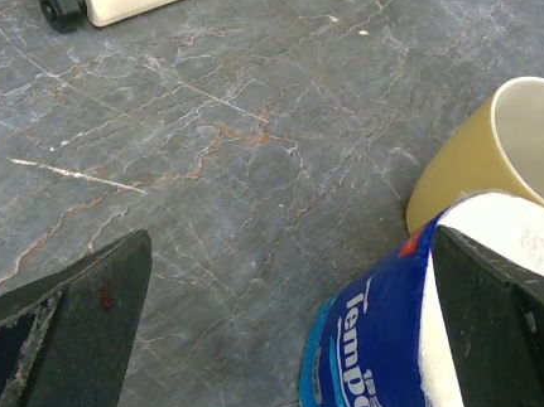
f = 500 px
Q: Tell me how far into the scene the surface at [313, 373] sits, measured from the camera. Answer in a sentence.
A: The distance between the camera and the surface at [313, 373] comes out to 8.8 inches.
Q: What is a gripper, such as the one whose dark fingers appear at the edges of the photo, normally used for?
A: It is normally used for grasping and holding objects.
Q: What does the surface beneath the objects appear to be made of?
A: Grey veined marble or similar stone.
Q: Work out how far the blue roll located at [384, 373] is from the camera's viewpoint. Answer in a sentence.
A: The blue roll located at [384, 373] is at a depth of 6.4 inches.
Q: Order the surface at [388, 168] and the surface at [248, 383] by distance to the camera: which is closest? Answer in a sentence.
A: Measured from the camera, the closer of the surface at [388, 168] and the surface at [248, 383] is the surface at [248, 383].
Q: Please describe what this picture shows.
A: The picture shows a grey, veined surface viewed between two dark gripper fingers, with a blue and white packaged item and a yellow cup-like object at the right and part of a cream-coloured object with a black end at the top left.
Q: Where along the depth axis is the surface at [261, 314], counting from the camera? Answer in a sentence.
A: From where the picture was taken, the surface at [261, 314] is about 10.1 inches away.
